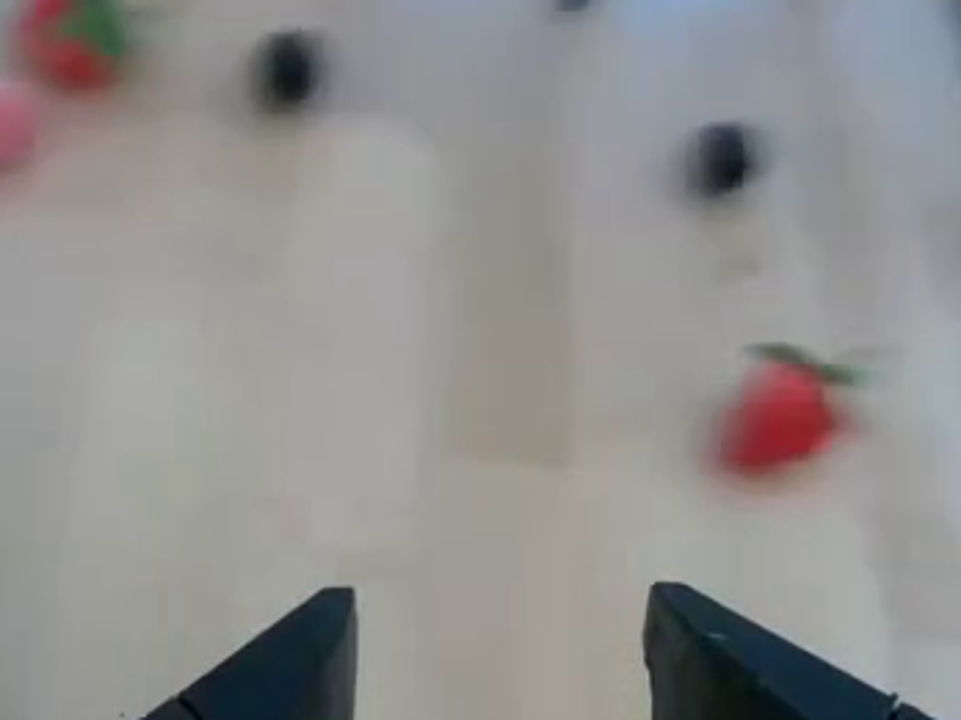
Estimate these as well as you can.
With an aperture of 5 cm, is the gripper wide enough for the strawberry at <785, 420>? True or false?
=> True.
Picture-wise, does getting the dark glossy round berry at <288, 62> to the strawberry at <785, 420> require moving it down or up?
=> Down.
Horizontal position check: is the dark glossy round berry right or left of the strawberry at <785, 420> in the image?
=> Left.
